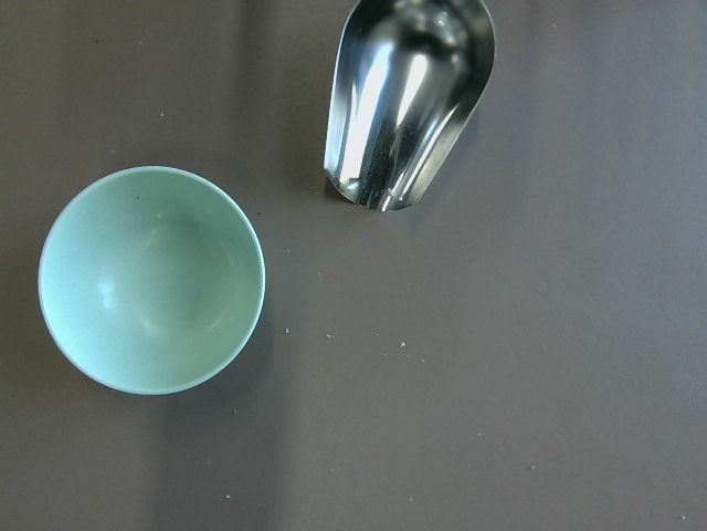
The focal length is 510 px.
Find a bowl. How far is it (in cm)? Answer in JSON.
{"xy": [150, 281], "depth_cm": 35.3}
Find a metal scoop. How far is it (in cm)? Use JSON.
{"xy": [415, 58], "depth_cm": 33.4}
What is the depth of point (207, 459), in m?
0.35
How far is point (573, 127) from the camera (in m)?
0.35
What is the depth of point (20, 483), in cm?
35.4
